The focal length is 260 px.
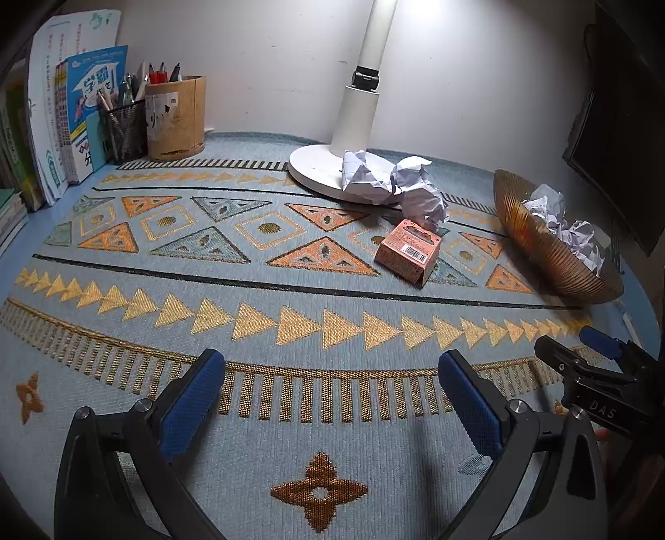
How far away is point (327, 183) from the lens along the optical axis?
257mm

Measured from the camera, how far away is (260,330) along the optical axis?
0.482 feet

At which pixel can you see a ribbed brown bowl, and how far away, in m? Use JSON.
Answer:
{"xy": [535, 249], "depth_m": 0.213}

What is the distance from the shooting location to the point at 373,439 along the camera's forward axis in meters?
0.112

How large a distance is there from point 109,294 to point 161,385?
0.289 feet

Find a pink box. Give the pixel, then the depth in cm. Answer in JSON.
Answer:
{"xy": [407, 251], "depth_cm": 19.3}

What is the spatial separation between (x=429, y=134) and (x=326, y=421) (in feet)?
1.423

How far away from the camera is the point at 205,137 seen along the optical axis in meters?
0.322

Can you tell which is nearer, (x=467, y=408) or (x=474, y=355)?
(x=467, y=408)

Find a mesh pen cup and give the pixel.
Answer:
(122, 128)

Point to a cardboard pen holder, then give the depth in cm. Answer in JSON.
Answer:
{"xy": [177, 118], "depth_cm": 24.8}

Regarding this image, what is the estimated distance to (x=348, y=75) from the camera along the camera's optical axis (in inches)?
11.56

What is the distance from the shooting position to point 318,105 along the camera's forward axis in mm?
331

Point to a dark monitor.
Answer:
(624, 124)

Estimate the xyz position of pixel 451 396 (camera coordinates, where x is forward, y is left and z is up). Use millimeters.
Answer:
(93, -53, -52)

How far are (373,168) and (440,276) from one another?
7.19 inches

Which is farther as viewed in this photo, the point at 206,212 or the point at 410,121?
the point at 410,121

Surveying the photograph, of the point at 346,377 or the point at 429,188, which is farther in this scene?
the point at 429,188

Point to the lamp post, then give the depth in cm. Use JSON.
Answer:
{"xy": [365, 74], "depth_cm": 24.3}

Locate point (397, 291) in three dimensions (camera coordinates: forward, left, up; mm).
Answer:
(189, -51, -11)

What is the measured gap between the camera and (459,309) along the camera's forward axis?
7.42 inches

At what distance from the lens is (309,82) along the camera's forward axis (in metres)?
0.302

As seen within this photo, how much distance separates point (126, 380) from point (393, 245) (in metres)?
0.208
